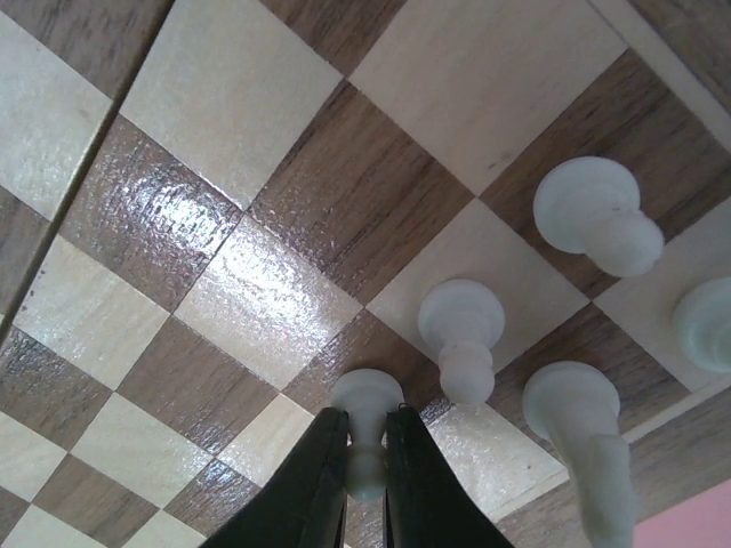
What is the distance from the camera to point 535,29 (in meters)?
0.07

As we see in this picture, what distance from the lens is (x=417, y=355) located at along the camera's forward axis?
93 mm

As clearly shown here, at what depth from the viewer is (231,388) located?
0.10 m

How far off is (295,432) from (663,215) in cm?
8.8

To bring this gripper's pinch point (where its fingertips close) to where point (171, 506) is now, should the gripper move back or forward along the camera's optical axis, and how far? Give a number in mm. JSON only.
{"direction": "forward", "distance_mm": 30}

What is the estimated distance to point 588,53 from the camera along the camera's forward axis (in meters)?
0.07

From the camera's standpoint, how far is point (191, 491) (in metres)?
0.12

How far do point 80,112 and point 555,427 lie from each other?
0.10m

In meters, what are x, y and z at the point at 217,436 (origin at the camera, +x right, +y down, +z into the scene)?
(-0.037, 0.041, 0.111)

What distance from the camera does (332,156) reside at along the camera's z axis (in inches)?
3.06

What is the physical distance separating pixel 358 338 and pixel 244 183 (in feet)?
0.12

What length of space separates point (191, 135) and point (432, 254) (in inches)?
1.90

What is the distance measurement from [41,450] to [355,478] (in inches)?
3.85

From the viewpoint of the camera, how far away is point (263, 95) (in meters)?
0.07

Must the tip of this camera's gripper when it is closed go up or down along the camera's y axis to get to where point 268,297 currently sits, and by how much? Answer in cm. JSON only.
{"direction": "up", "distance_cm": 2.9}

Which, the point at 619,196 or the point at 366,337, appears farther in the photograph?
the point at 366,337

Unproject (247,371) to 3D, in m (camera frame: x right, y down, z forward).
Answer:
(-0.027, 0.022, 0.101)

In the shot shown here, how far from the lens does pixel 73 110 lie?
0.264 ft

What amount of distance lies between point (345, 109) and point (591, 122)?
0.128 feet

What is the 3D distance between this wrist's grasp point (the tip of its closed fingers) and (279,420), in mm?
24

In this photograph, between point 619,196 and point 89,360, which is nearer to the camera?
point 619,196

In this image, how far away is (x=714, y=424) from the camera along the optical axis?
9.0cm

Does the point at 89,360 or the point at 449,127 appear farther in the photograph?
the point at 89,360

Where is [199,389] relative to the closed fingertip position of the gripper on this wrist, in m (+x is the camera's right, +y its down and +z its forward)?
(-0.040, -0.006, 0.010)

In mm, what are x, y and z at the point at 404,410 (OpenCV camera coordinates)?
(7, 26, 85)
